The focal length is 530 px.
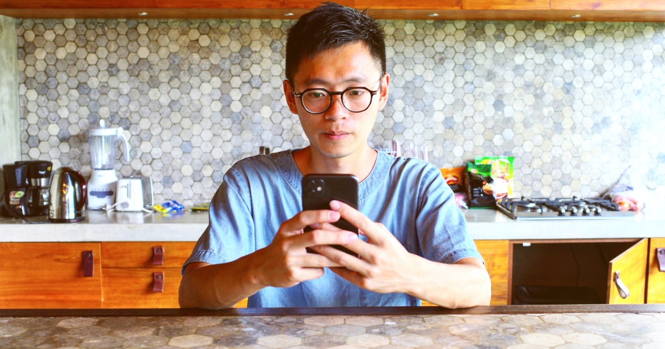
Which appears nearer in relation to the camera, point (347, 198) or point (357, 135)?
point (347, 198)

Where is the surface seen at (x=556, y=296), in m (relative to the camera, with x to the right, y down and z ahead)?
(1.02, 0.56, 2.42)

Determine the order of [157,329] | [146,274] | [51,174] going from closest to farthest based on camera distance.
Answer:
1. [157,329]
2. [146,274]
3. [51,174]

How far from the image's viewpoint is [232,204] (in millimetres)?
1232

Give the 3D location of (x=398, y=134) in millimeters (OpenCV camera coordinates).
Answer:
(325, -199, 2619)

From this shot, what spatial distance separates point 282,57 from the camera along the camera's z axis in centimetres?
257

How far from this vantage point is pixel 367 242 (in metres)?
0.88

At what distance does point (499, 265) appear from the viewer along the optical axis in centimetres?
212

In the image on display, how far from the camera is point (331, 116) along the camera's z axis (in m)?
1.10

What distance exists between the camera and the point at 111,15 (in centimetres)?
244

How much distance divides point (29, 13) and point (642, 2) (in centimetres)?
267

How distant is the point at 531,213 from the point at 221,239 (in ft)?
4.85

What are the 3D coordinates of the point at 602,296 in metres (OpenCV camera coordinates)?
(1.27, 0.57, 2.49)

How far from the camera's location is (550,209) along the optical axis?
2312 mm

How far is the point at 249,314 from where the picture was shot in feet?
3.00

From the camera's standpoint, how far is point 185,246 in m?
2.08

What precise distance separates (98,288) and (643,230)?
7.17 ft

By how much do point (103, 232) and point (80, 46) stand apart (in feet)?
3.32

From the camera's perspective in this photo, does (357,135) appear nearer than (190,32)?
Yes

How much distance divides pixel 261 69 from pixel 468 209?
3.89 feet

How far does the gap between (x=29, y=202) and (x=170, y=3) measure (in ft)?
3.40

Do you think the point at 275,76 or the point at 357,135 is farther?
the point at 275,76

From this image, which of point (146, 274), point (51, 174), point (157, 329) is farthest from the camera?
point (51, 174)
